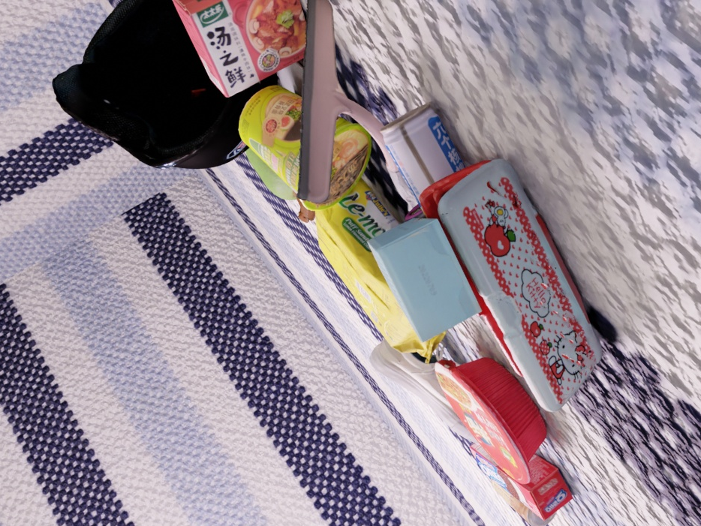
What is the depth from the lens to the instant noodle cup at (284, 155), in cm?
78.4
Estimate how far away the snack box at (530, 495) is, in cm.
104.1
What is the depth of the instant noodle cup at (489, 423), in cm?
90.9
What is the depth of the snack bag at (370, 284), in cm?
86.7
